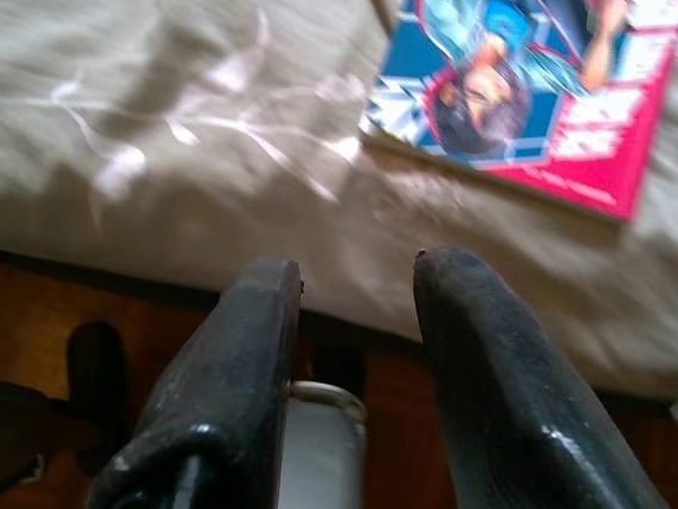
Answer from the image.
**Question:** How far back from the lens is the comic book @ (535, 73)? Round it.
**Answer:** approx. 25 cm

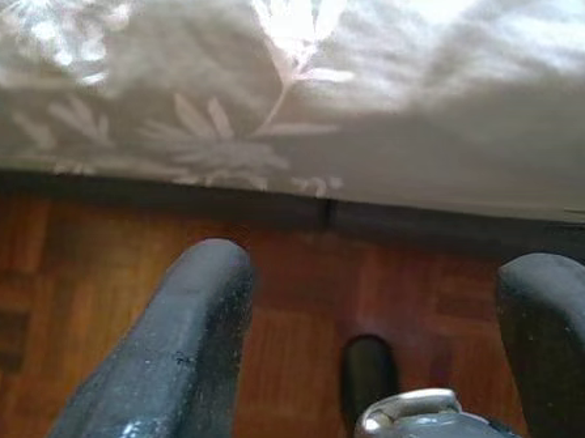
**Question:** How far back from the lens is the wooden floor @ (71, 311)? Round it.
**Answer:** approx. 72 cm

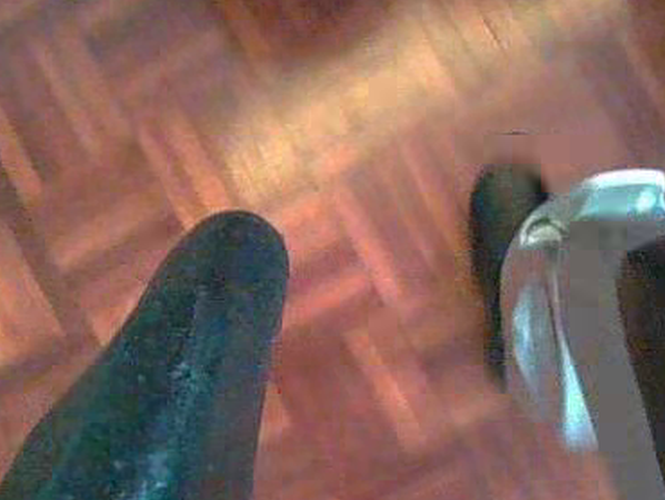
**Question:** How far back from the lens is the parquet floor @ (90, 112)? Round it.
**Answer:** approx. 68 cm

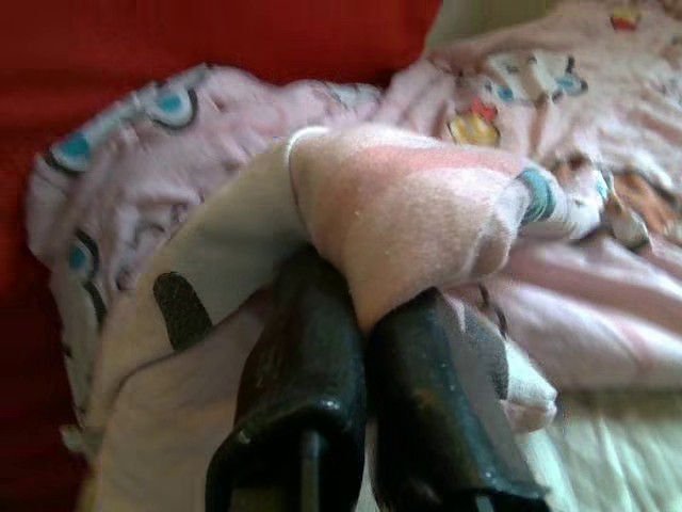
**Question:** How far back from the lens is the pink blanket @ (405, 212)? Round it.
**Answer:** approx. 6 cm

